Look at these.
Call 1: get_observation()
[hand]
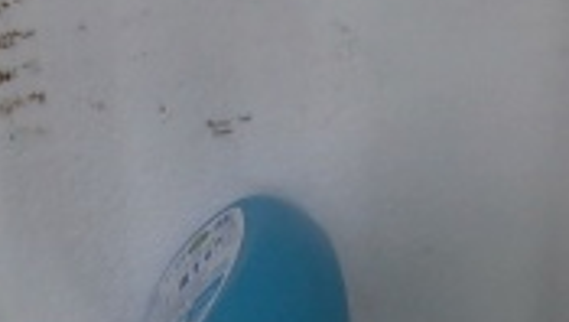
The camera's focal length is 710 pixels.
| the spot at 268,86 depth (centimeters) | 25.4 |
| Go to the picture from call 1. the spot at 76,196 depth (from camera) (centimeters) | 25.8 |
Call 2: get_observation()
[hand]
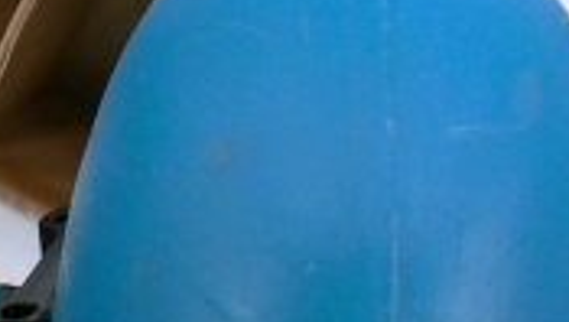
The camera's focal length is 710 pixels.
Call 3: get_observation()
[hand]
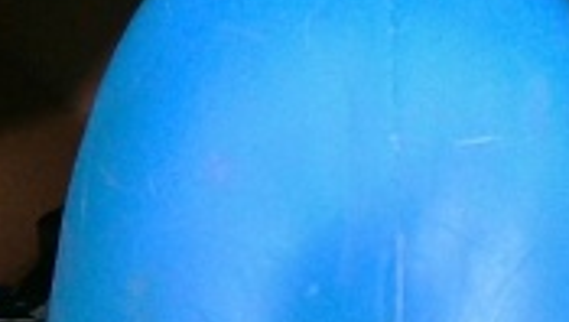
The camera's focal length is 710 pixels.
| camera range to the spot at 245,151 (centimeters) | 6.5 |
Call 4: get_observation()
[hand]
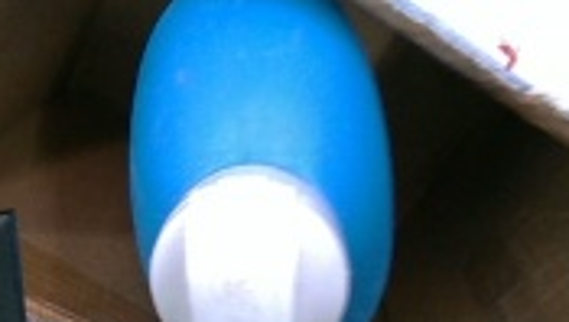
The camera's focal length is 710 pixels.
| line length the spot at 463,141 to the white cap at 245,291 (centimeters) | 22.4 |
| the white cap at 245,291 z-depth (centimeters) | 10.7 |
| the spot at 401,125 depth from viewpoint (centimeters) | 32.1 |
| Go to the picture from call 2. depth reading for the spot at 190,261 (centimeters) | 6.5 |
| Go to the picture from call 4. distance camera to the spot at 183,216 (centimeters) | 11.1 |
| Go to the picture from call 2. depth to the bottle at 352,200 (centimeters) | 6.6 |
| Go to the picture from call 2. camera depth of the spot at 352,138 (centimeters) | 6.8 |
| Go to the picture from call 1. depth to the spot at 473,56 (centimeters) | 25.7 |
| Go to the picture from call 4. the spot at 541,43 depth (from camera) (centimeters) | 29.8 |
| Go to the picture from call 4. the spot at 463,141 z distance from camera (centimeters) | 31.3 |
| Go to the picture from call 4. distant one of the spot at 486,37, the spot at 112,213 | spot at 486,37 |
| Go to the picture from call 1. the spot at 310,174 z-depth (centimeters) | 26.2 |
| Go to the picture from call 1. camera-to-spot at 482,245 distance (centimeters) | 27.2 |
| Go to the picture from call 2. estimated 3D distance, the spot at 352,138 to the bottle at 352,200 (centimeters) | 0.6 |
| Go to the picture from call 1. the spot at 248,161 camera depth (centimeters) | 25.9 |
